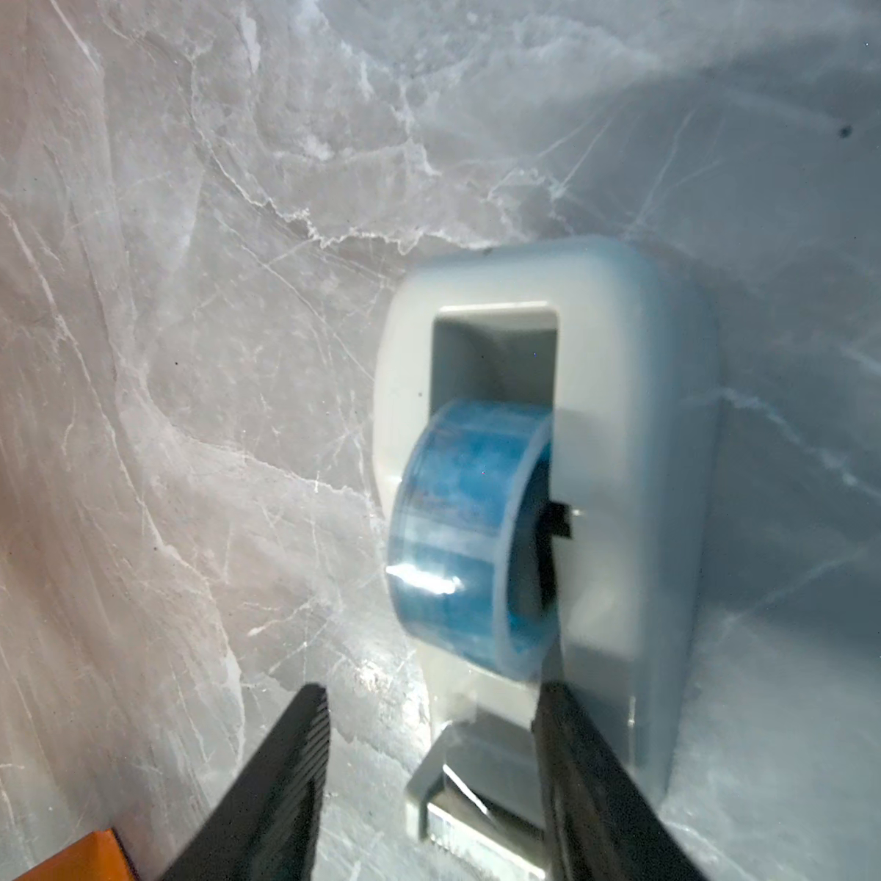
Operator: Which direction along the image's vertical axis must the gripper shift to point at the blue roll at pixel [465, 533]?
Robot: up
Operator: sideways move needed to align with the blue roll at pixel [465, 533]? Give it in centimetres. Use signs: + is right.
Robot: +0.5
